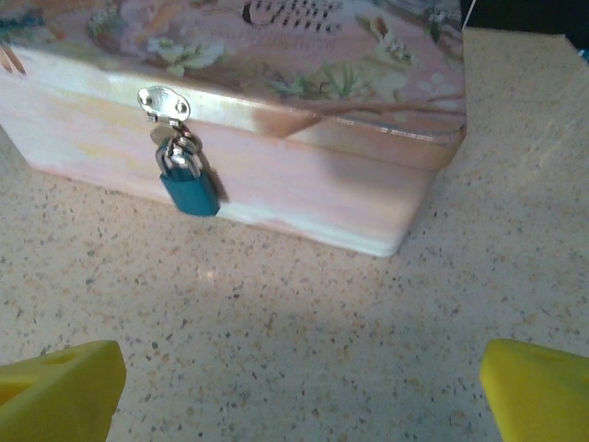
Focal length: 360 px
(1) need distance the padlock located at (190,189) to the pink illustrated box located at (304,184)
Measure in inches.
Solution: 2.2 inches
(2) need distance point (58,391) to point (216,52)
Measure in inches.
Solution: 5.6 inches
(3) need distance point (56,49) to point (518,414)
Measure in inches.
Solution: 8.1 inches
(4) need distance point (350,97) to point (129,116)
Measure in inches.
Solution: 3.9 inches
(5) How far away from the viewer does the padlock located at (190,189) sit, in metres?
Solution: 0.178 metres
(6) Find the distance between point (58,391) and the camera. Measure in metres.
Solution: 0.070 metres
